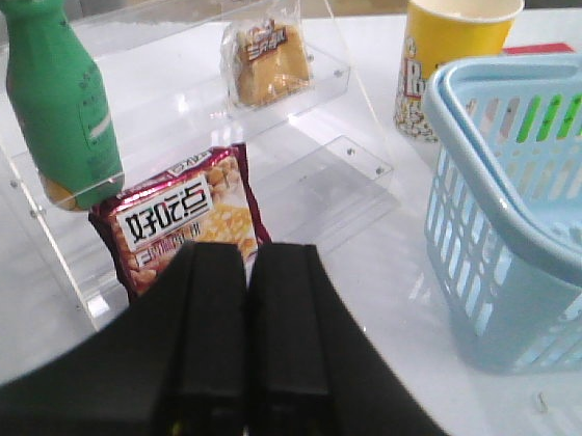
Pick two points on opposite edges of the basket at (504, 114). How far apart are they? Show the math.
Physical size ≈ 25.6 cm
Opposite edges: (502, 56), (502, 371)
Apparent size = 371 - 56 = 315 px
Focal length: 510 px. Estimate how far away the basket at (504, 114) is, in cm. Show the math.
Distance = focal length × physical size / apparent size = 510 × 25.6 / 315 = 41.4 cm
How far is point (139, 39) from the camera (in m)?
0.447
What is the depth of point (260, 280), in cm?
9.9
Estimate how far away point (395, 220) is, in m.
0.544
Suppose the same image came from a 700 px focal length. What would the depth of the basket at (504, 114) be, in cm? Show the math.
Distance = focal length × physical size / apparent size = 700 × 25.6 / 315 = 56.9 cm
